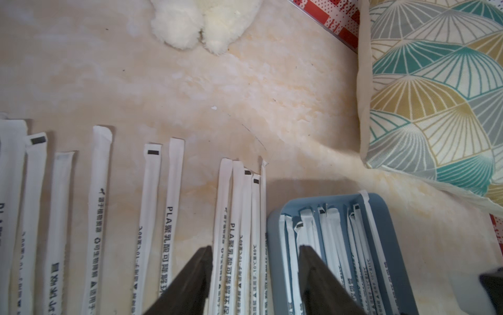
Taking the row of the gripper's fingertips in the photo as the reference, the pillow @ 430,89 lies above it.
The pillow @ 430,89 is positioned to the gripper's right.
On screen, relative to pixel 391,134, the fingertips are lower.
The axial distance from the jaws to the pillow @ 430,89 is 0.169 meters.
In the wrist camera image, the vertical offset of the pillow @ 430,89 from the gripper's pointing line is 0.058 meters up.
